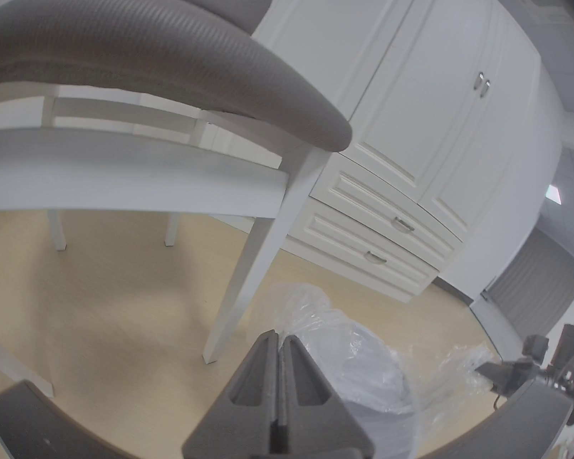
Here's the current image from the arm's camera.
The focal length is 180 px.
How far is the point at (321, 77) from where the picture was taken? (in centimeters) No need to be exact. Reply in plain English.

The estimated depth of the point at (321, 77) from the camera is 49 centimeters.

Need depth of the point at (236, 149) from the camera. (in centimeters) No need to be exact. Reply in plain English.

The point at (236, 149) sits 62 centimeters from the camera.

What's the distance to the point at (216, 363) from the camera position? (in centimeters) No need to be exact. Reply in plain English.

The estimated depth of the point at (216, 363) from the camera is 30 centimeters.

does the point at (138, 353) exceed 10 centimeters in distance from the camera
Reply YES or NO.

YES

